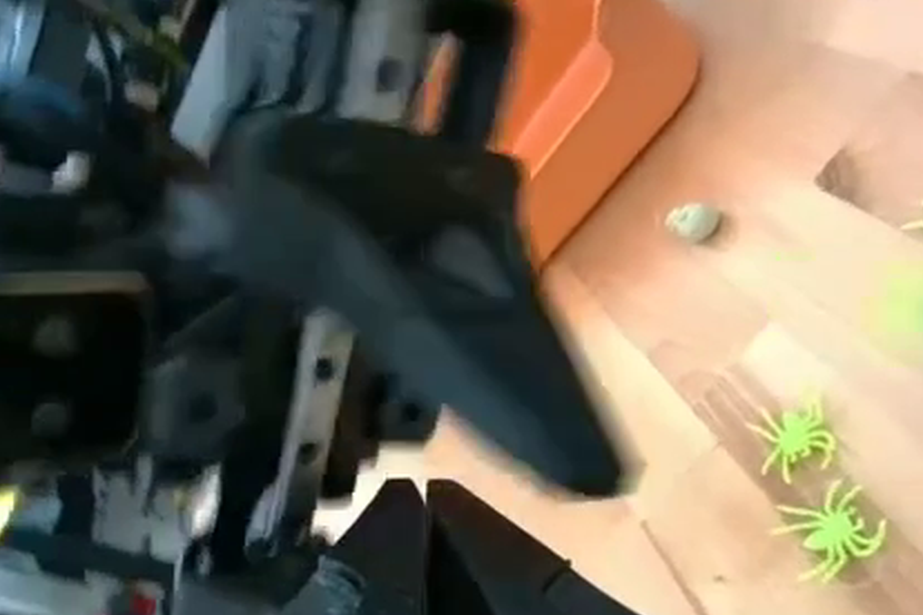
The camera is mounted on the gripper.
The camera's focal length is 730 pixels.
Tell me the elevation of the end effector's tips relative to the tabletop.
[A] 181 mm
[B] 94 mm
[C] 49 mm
A
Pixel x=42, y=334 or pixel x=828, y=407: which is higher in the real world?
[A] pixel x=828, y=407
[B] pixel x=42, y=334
B
